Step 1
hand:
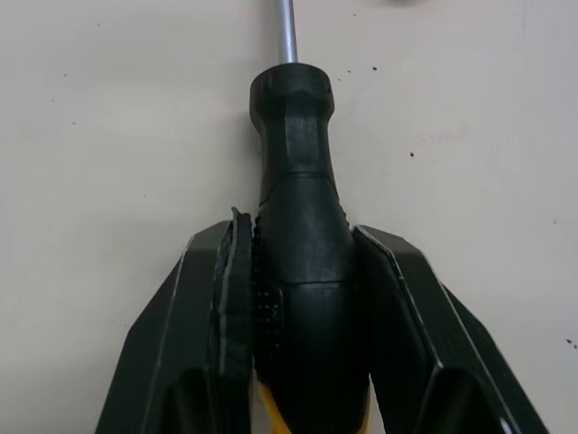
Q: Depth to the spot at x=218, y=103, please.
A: About 10.2 cm from the camera.
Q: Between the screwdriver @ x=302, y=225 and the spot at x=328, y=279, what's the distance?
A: Looks like 1.3 cm.
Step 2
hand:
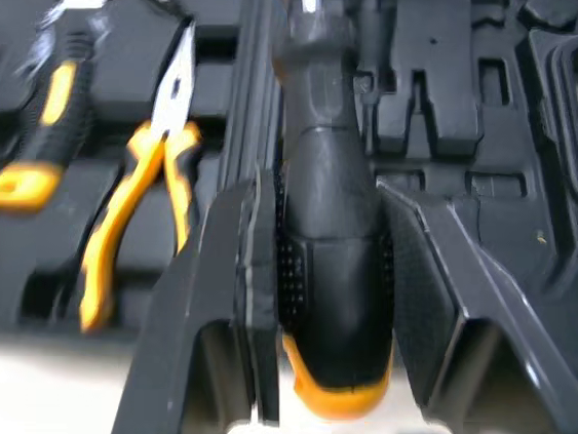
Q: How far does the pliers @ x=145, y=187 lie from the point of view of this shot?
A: The camera is 18.7 cm from the pliers @ x=145, y=187.
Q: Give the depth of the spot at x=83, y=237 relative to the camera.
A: 18.3 cm from the camera.
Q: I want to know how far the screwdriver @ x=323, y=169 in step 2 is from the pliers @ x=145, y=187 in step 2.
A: ~12.9 cm
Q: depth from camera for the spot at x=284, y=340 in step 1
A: Estimated at 7.4 cm.
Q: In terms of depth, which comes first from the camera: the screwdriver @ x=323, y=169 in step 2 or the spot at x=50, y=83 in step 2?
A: Pretty sure it's the screwdriver @ x=323, y=169 in step 2.
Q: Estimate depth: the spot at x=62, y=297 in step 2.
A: About 17.8 cm.
